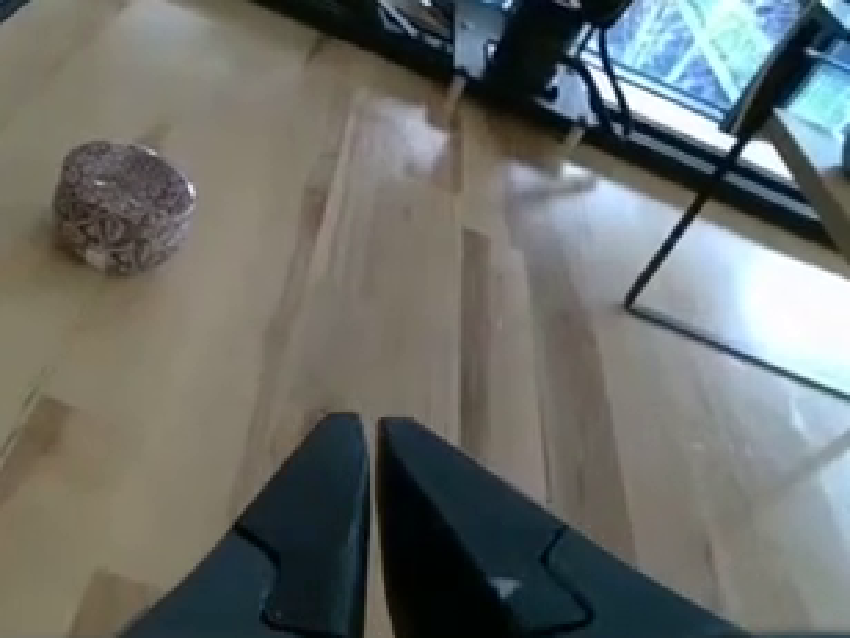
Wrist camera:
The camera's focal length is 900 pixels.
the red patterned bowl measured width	61 millimeters
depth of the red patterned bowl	409 millimeters
